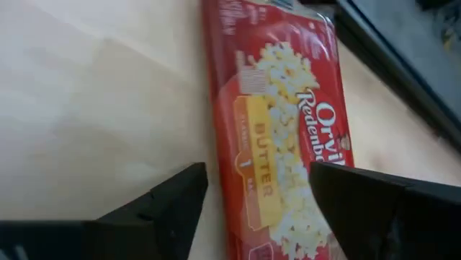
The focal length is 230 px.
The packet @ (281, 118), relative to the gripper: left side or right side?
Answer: That's right.
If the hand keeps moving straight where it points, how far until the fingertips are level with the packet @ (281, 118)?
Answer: 1.7 centimeters forward.
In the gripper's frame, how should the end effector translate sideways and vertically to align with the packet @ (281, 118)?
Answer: Shift 1.5 centimeters right and 2.1 centimeters up.
